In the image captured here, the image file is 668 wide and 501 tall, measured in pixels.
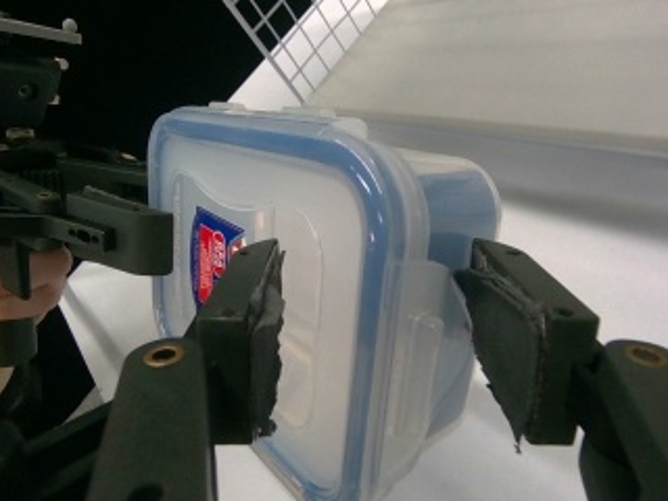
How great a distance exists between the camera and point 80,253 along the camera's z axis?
0.167 metres

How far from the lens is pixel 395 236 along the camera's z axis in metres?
0.075

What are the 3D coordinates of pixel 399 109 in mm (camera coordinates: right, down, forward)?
(48, -102, 328)

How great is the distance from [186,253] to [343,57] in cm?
32.2

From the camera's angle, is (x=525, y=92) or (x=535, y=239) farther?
(x=525, y=92)

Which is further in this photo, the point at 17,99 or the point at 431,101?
the point at 431,101

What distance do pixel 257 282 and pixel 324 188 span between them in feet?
0.070

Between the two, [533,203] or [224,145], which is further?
[533,203]

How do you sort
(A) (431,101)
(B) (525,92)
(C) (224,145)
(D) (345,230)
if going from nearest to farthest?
(D) (345,230) → (C) (224,145) → (B) (525,92) → (A) (431,101)

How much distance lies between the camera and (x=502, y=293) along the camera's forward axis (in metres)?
0.081

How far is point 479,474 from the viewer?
18.1 centimetres

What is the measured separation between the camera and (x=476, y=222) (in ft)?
0.333

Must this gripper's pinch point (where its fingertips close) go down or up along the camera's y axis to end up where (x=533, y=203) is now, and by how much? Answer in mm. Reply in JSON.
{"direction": "up", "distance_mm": 31}

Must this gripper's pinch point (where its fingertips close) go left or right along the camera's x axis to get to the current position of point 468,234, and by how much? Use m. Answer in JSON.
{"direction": "right", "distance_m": 0.020}

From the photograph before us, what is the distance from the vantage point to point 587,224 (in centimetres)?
21.4

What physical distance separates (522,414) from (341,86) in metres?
0.360

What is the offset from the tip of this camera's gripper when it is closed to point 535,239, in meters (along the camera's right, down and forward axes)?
(0.090, -0.012, 0.112)

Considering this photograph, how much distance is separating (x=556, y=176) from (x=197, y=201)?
0.612 feet

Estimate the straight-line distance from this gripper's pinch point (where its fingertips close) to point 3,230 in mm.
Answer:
131

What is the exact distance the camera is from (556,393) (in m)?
0.070

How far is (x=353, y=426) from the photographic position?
8.2cm

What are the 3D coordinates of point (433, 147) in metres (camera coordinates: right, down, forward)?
(0.066, -0.069, 0.302)

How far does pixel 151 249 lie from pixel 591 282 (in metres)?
0.182

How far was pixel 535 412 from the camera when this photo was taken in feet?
0.234

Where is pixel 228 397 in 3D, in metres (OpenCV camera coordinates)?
(-0.016, 0.022, 0.069)

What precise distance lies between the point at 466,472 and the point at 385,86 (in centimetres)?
27.9

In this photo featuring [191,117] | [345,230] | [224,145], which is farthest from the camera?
[191,117]
